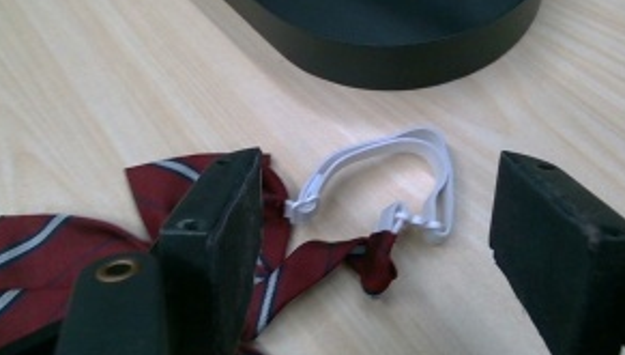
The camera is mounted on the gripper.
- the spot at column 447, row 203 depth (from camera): 6.9 inches.
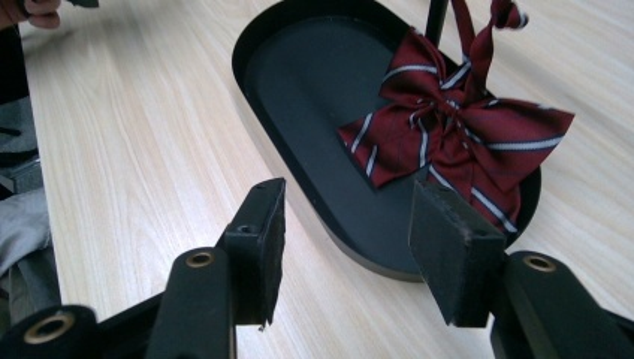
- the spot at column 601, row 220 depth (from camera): 8.5 inches.
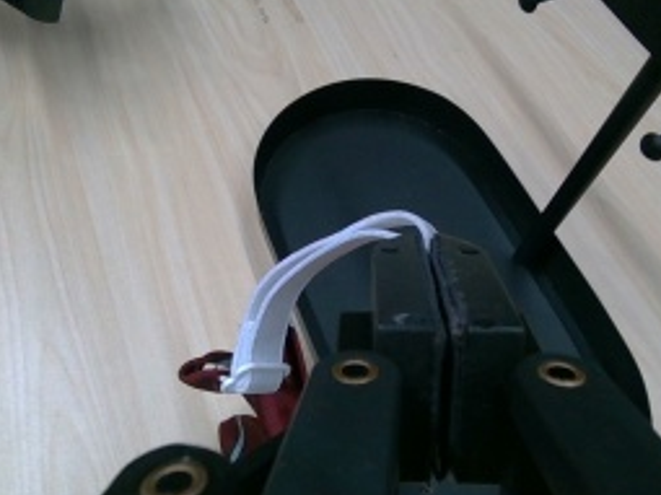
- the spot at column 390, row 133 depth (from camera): 15.2 inches.
